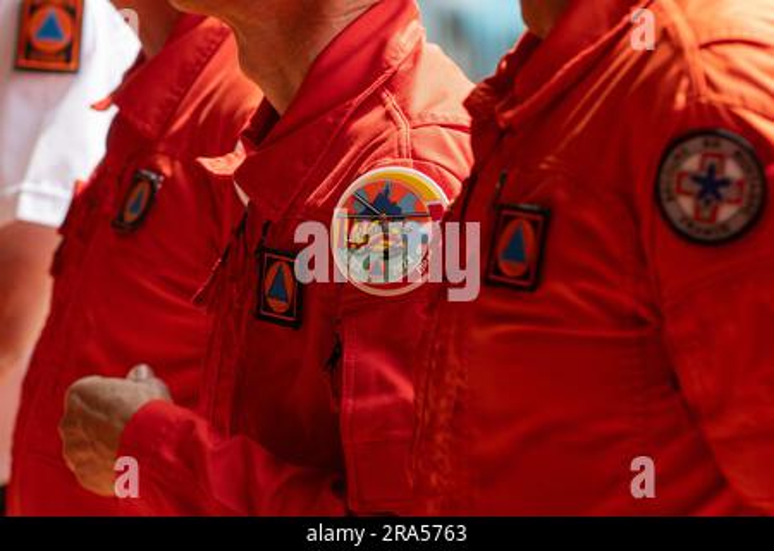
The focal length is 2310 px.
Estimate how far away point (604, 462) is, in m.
1.569
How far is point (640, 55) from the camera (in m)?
1.553
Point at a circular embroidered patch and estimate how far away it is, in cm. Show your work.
Pixel: (387, 229)
Edges: (365, 291), (411, 169)
Size in pixels = sqrt((411 - 365)^2 + (291 - 169)^2) = 130 px
Real size: about 10.0 cm
Depth = focal length * real size / size in pixels = 2310 * 10.0 / 130 = 177.7 cm
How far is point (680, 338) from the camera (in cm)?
151.1
